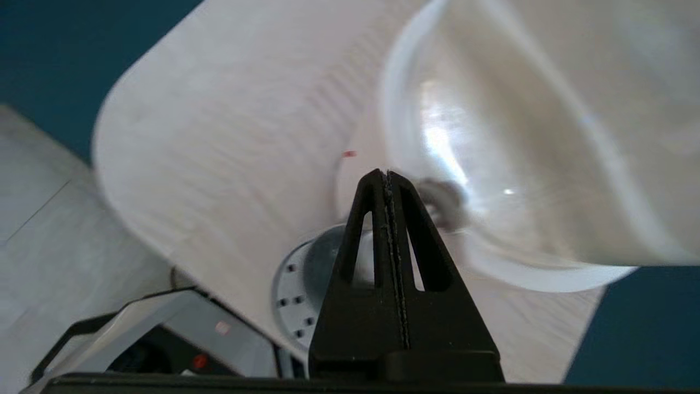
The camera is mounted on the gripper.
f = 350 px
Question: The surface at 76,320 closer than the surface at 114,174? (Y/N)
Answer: N

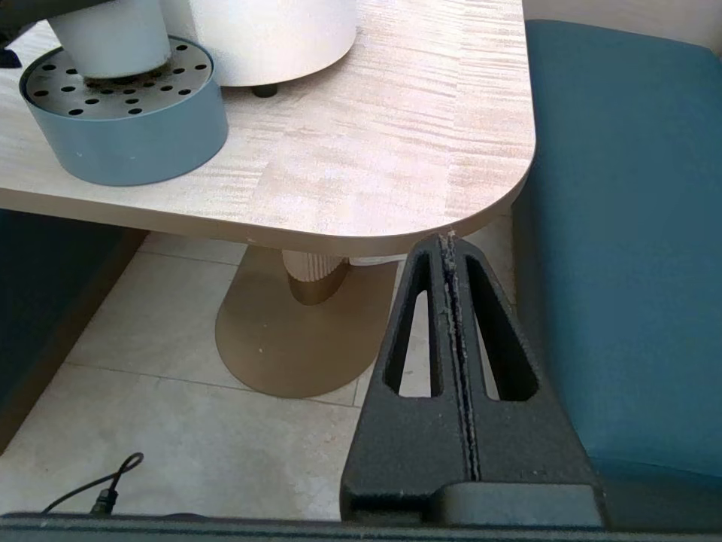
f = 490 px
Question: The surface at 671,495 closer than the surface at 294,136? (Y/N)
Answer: N

